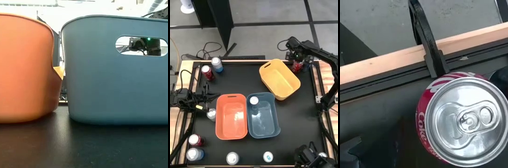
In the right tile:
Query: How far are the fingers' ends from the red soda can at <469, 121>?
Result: 1.6 cm
